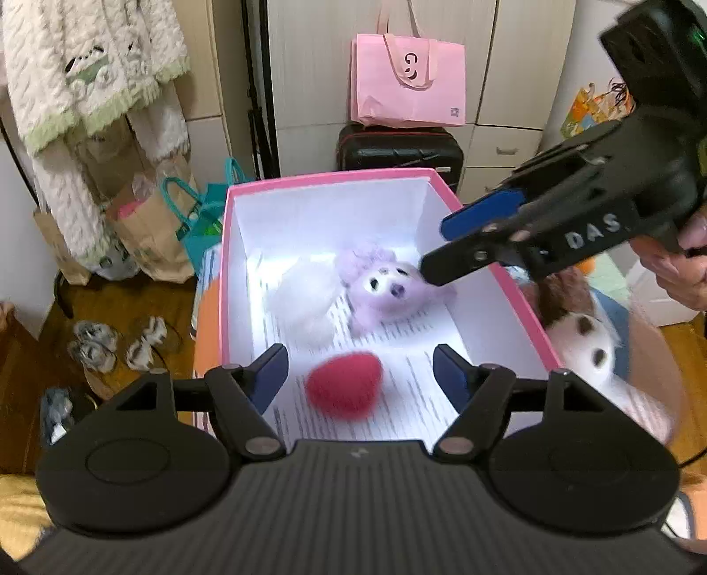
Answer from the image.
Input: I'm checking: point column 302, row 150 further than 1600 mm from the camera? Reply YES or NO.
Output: NO
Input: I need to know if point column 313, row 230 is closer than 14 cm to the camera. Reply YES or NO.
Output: NO
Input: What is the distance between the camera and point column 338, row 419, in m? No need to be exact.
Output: 0.25 m or so.
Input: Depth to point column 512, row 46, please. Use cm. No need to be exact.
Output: The depth is 81 cm.
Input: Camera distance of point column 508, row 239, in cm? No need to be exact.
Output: Point column 508, row 239 sits about 12 cm away.
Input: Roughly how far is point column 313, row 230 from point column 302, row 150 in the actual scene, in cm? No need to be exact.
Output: The distance is about 76 cm.
